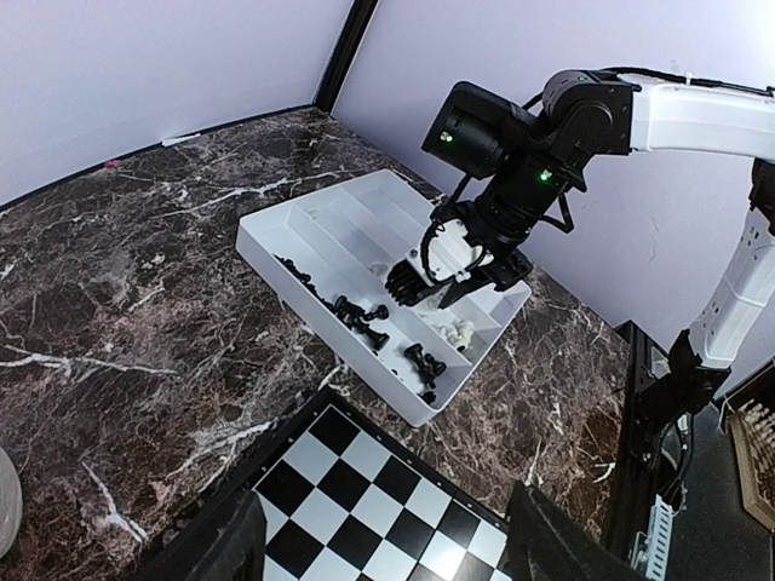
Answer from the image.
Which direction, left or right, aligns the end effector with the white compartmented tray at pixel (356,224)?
Left.
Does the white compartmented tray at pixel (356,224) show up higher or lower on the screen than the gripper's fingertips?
Higher.
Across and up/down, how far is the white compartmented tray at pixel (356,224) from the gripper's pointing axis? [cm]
Left: 3.0 centimeters, then down: 4.2 centimeters.
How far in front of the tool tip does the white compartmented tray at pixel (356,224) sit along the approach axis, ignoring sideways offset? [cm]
43.4 centimeters.
